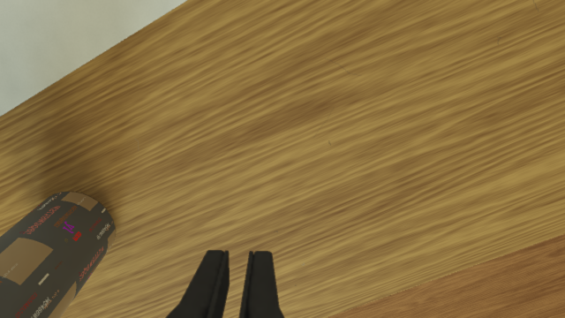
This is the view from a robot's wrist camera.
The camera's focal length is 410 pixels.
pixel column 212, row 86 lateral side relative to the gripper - left
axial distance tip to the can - 0.104 m
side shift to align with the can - 0.113 m to the left
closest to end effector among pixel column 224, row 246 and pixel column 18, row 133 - pixel column 224, row 246
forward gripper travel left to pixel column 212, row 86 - 0.162 m
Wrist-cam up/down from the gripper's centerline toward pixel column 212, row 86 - up
